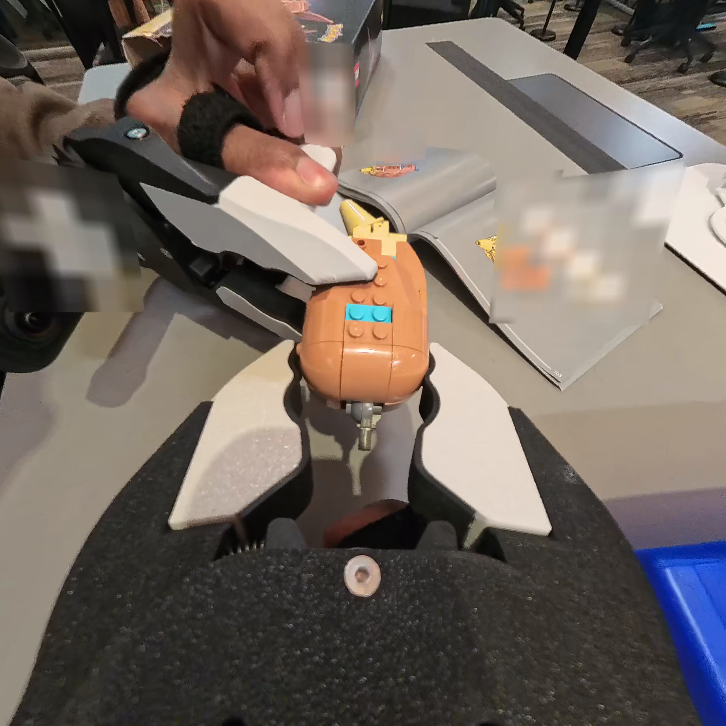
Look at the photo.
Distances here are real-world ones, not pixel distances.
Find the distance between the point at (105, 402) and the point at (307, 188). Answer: 0.209 meters.
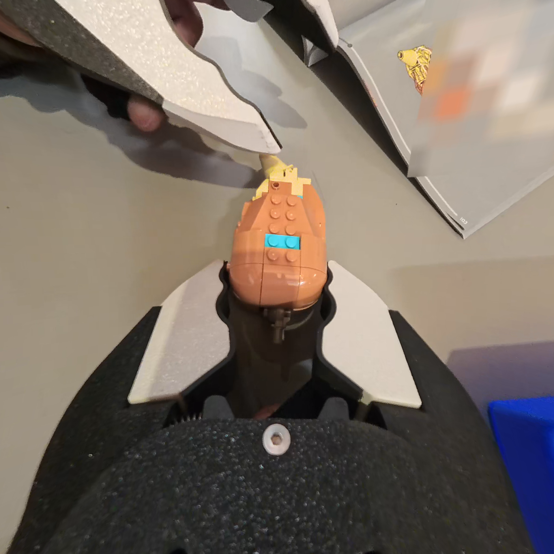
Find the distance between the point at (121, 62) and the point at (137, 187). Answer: 0.087 meters.
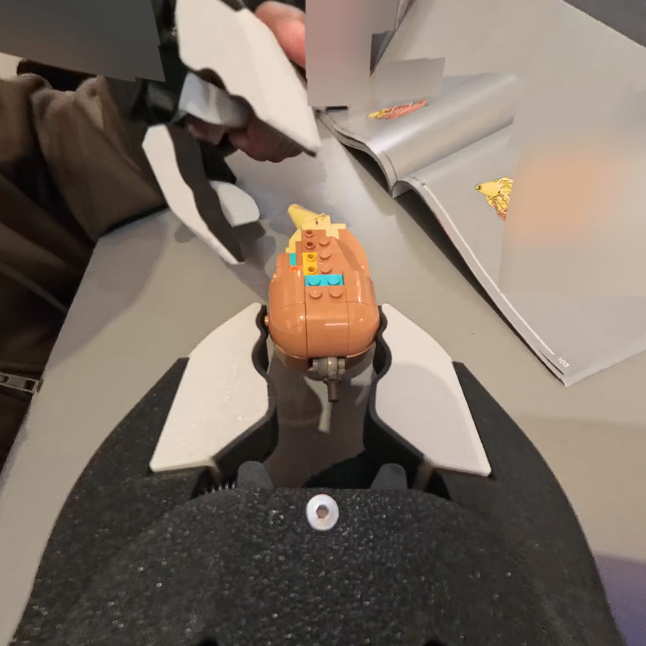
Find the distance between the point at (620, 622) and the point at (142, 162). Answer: 0.312 meters.
